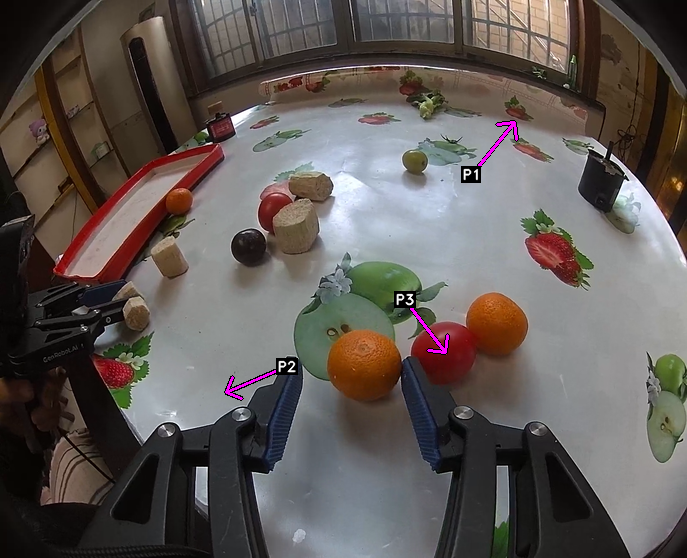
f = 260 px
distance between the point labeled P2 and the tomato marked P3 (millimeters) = 123
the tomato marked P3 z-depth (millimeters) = 113
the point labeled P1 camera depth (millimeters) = 391
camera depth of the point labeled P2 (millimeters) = 137
